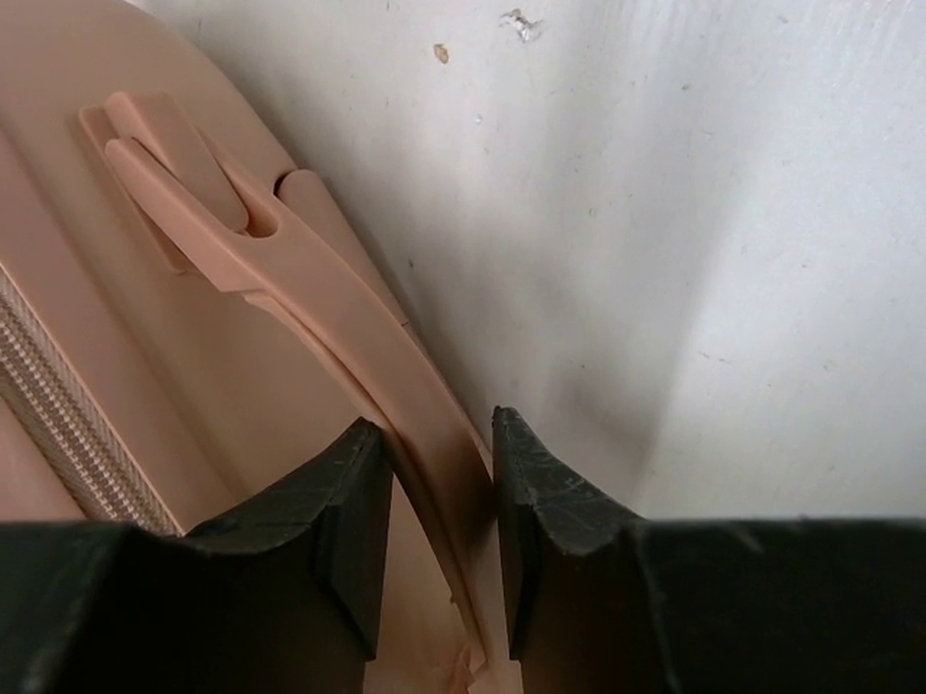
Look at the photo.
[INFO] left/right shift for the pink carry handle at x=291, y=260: left: 3 centimetres
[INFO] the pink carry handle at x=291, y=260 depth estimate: 13 centimetres
